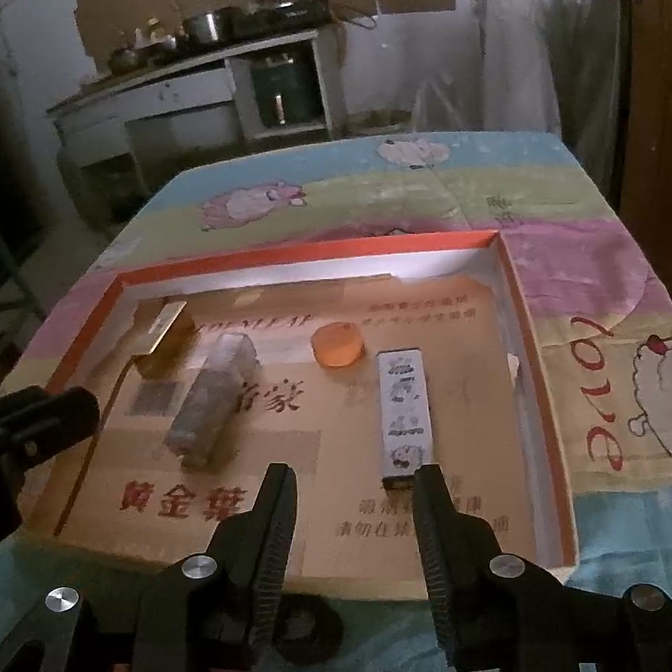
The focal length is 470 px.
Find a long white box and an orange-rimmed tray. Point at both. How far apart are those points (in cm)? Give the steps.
Long white box: at (405, 418), depth ~ 22.7 cm
Orange-rimmed tray: at (306, 259), depth ~ 32.9 cm
Difference across the image ~ 11.6 cm
Depth difference = 32.9 - 22.7 = 10.2 cm
Total distance = sqrt(difference across the image**2 + depth difference**2) = sqrt(11.6**2 + 10.2**2) = 15.4 cm
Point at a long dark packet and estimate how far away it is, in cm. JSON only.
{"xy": [212, 410], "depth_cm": 24.3}
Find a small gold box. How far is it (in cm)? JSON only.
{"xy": [166, 338], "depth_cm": 29.9}
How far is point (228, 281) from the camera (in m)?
0.35
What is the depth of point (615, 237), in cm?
34.0
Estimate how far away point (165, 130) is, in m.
1.78
